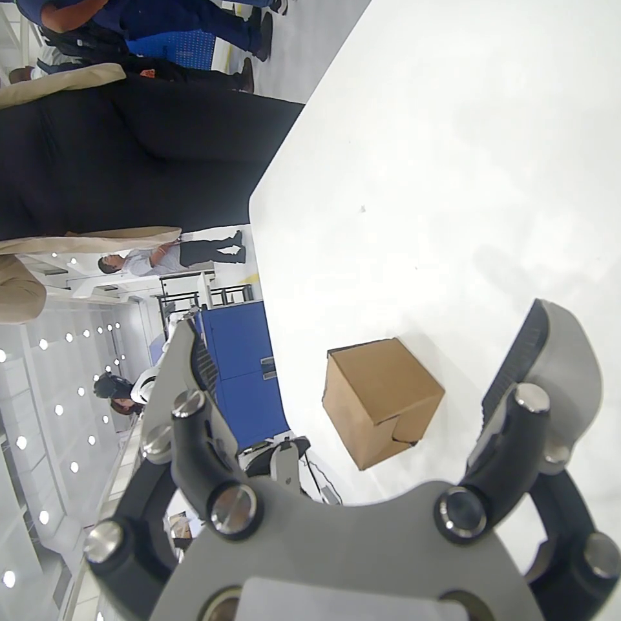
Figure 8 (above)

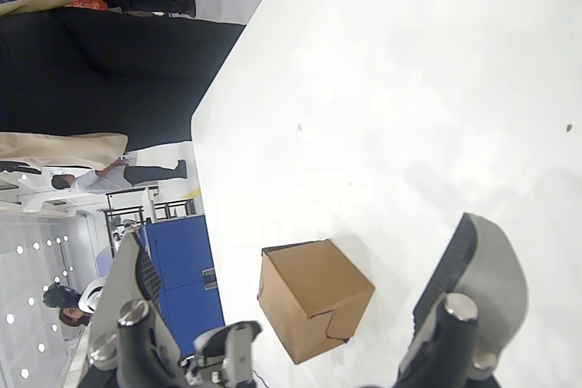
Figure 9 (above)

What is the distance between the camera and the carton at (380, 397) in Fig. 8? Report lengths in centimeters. 26.4 centimeters
